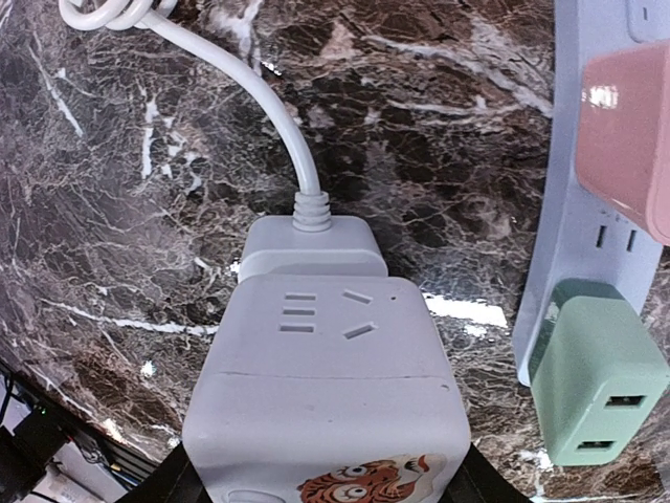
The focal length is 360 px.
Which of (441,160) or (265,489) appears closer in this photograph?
(265,489)

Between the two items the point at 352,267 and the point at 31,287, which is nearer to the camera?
the point at 352,267

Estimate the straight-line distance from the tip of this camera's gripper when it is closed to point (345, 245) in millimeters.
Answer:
57

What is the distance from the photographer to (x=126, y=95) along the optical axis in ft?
0.476

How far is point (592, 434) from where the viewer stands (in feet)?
0.224

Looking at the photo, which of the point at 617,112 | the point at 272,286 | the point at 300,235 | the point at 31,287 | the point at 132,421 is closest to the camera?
the point at 617,112

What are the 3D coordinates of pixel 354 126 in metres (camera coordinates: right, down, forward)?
(0.011, -0.046, 0.126)

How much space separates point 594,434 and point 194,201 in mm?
175

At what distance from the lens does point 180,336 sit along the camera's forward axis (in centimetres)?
20.0

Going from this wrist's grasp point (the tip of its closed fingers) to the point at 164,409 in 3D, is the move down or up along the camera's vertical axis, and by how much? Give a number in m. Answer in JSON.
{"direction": "down", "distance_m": 0.071}

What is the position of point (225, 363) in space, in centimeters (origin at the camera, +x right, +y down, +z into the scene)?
(-2.1, 2.3, 7.0)

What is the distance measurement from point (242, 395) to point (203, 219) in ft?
0.375

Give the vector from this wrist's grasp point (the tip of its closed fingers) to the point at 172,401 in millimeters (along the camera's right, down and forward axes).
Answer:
(-115, 59, 142)

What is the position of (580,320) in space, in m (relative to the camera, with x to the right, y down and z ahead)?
(0.070, 0.019, 0.080)

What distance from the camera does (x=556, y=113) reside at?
98 mm

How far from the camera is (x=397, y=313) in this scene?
8.6 centimetres

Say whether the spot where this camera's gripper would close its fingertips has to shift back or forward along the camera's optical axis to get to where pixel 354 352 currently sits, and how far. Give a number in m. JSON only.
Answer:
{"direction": "back", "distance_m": 0.020}

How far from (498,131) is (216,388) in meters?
0.118

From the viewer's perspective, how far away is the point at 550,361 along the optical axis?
0.300ft

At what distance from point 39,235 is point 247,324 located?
0.773ft

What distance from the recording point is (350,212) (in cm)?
14.0

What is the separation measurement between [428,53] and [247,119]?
0.074 metres

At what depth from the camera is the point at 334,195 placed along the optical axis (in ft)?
0.457

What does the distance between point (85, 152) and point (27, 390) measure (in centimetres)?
41.0

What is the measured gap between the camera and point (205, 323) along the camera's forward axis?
188 mm

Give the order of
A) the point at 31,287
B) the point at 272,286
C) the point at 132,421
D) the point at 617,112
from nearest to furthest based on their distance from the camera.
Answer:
the point at 617,112, the point at 272,286, the point at 31,287, the point at 132,421

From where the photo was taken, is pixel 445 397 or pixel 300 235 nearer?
pixel 445 397
